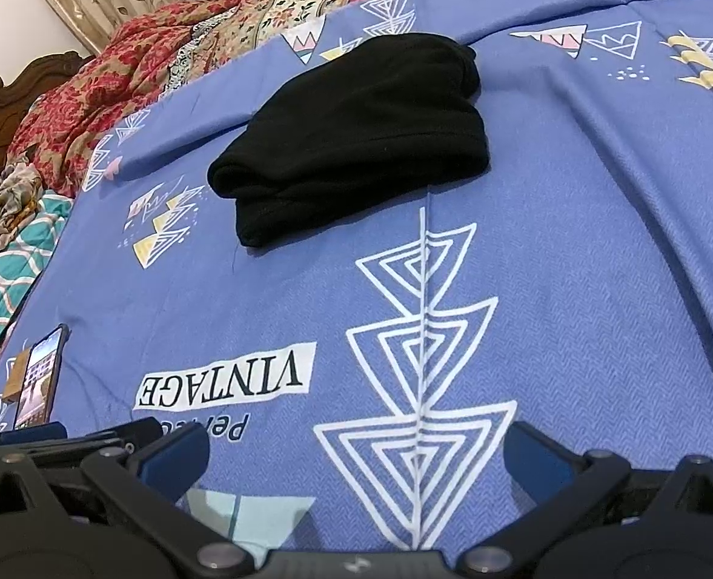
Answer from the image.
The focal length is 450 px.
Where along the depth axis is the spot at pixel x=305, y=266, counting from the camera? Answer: Around 10.9 inches.
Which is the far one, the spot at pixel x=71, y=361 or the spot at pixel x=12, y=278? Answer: The spot at pixel x=12, y=278 is further away.
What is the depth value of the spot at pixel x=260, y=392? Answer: The camera is 8.8 inches from the spot at pixel x=260, y=392.
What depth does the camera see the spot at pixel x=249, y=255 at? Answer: I'd estimate 12.5 inches.
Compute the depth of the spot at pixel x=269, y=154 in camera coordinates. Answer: Roughly 11.3 inches from the viewpoint.
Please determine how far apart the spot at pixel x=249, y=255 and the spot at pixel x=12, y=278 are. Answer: About 23.9 inches apart.
